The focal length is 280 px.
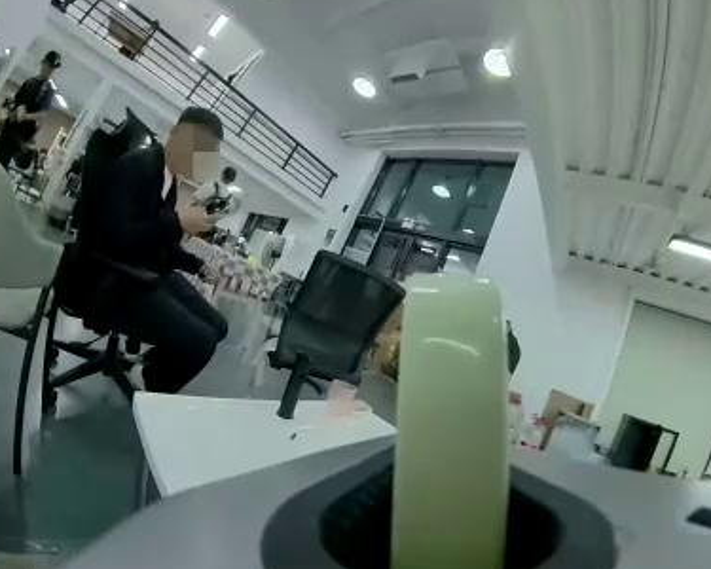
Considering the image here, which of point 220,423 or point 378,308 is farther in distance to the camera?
point 378,308

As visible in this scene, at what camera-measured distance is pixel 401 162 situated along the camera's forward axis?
21.938 feet

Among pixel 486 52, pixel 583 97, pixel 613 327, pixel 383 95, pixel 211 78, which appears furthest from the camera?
pixel 383 95

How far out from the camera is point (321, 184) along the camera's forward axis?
729.2 cm

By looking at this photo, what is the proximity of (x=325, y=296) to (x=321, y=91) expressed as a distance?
6946mm

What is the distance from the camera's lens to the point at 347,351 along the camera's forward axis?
1.484m

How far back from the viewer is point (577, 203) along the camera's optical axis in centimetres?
227.2

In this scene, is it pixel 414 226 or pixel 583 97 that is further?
pixel 414 226

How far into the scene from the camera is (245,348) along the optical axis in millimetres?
2798

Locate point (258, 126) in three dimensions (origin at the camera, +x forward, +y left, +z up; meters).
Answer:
(5.896, 2.210, 3.400)

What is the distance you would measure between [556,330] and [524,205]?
7.097ft

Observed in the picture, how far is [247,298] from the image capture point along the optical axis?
2.475m

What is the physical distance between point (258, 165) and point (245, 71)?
2085mm

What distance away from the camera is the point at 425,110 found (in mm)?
5730

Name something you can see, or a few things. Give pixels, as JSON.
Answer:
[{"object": "soap dish", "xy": [448, 444]}]

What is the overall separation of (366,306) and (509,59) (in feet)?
5.194

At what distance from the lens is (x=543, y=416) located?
2958 millimetres

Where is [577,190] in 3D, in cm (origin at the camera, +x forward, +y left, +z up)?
(191.0, -185.5, 84.5)
